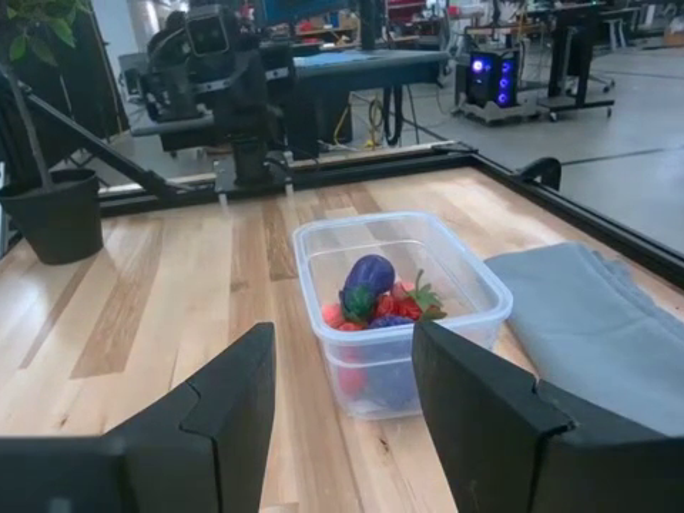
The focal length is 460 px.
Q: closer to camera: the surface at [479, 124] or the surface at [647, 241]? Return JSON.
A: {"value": "surface at [647, 241]"}
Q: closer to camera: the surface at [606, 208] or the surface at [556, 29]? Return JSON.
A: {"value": "surface at [606, 208]"}
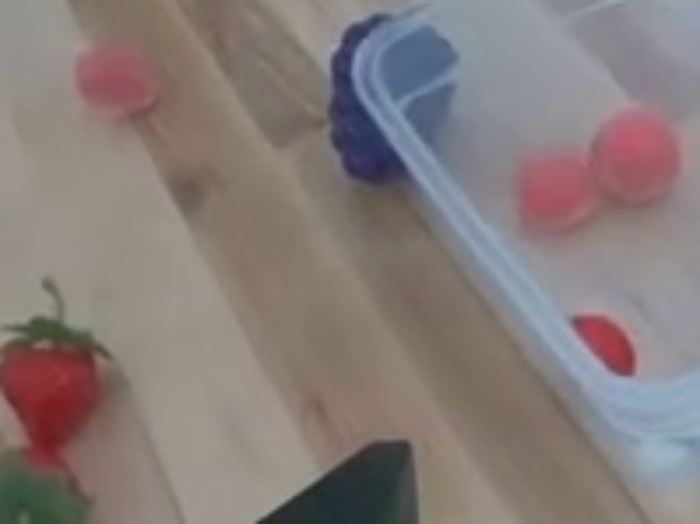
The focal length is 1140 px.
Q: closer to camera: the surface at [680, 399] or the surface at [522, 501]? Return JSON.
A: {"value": "surface at [680, 399]"}
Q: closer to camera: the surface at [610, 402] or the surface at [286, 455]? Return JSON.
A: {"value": "surface at [610, 402]"}
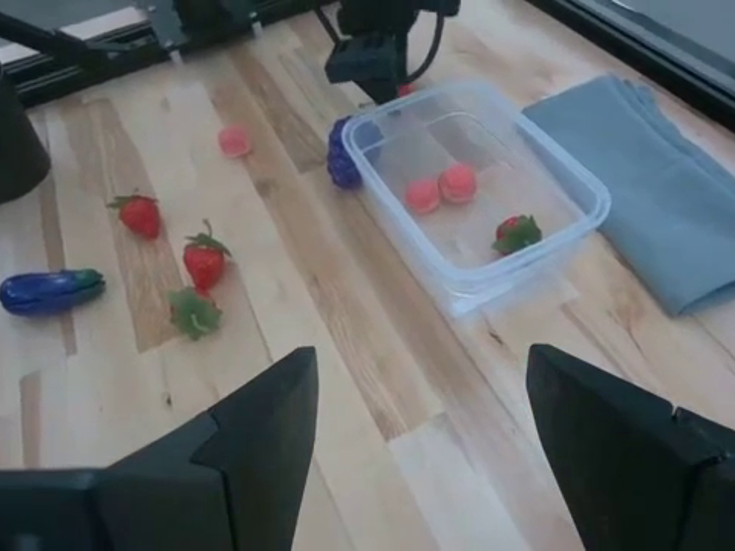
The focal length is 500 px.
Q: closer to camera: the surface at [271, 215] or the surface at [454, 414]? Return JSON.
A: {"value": "surface at [454, 414]"}
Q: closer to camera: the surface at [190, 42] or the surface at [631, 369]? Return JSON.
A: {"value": "surface at [631, 369]"}
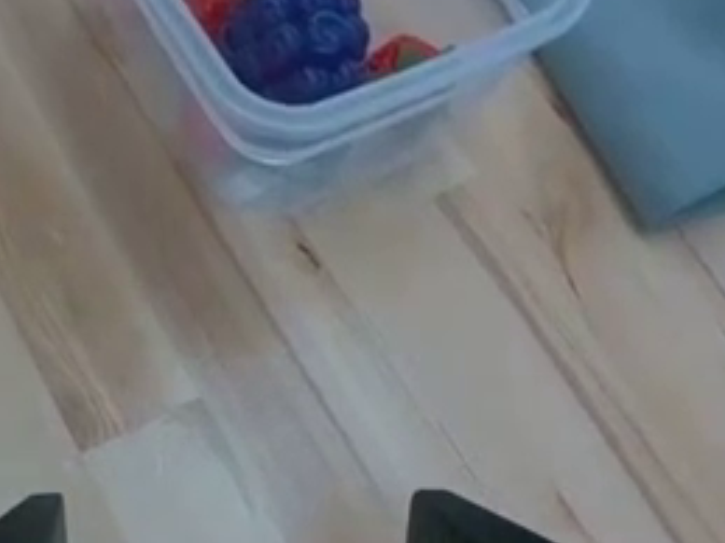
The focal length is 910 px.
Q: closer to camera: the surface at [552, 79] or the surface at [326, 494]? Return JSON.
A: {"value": "surface at [326, 494]"}
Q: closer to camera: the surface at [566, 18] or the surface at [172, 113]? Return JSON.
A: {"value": "surface at [566, 18]"}
